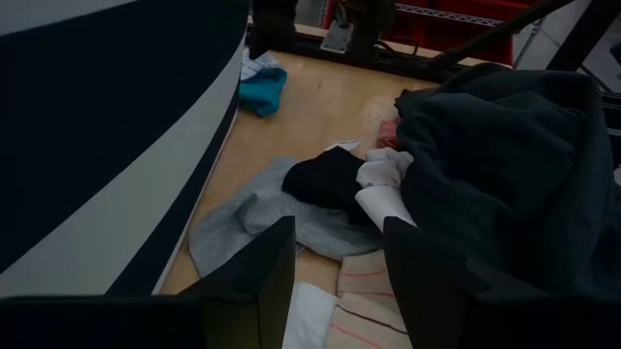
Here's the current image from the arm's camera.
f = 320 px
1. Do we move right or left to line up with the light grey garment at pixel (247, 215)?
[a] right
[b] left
[b]
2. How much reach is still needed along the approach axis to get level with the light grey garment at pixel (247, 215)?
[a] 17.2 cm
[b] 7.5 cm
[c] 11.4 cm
[a]
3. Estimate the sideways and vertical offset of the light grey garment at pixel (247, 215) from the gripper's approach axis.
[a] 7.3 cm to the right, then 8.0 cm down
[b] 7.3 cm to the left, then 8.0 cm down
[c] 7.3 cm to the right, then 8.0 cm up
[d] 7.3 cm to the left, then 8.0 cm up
[b]
